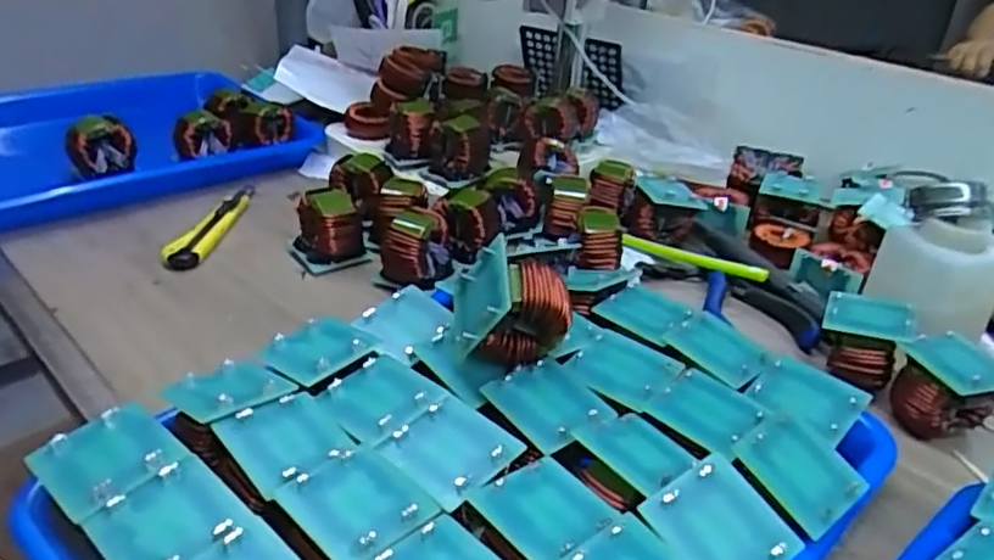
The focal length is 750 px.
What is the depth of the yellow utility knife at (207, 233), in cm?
57.6
